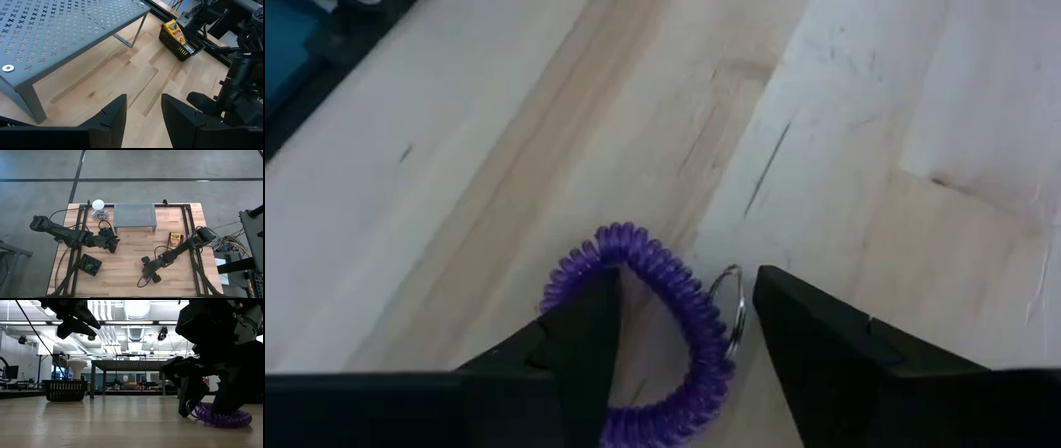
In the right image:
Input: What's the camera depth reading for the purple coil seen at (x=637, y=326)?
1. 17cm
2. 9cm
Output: 2
